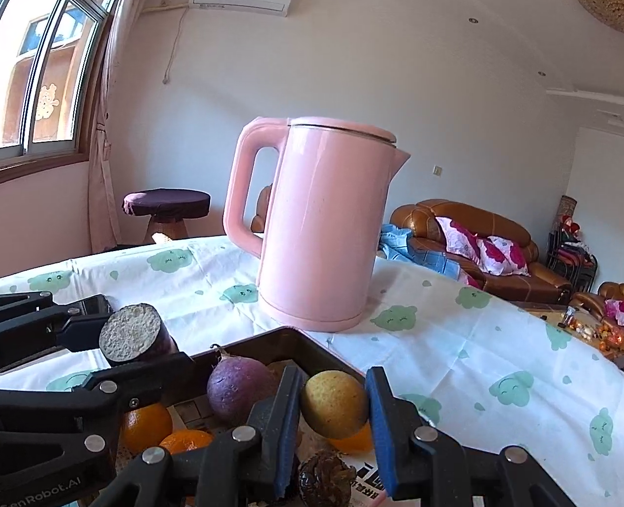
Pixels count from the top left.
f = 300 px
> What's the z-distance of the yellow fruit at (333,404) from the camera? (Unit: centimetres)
9.5 centimetres.
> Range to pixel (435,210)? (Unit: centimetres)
255.4 centimetres.
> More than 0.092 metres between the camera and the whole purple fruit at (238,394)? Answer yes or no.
Yes.
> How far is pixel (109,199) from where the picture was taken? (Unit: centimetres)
181.9 centimetres.
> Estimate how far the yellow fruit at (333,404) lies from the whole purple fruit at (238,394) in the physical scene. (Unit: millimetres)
96 millimetres.
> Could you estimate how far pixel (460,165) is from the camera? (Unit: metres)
2.735 metres.
